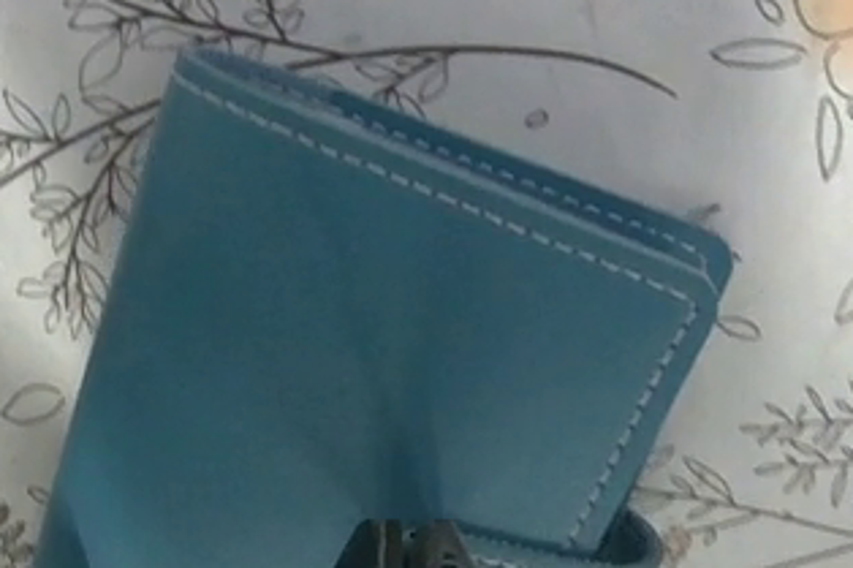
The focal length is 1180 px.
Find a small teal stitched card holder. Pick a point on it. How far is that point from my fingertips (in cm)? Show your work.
Where the fingertips would meet: pixel (409, 547), depth ≈ 14.9 cm
Small teal stitched card holder: pixel (408, 319), depth ≈ 14.9 cm
Forward = object depth − fingertip depth = 14.9 − 14.9 = 0.0 cm
Right of the fingertips ≈ 0.0 cm
Down from the fingertips ≈ -2.9 cm
Distance = √(forward² + right² + down²) = √(0.0² + 0.0² + (-2.9)²) = 2.9 cm
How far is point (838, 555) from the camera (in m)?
0.172
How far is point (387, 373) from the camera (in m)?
0.151
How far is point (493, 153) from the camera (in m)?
0.157
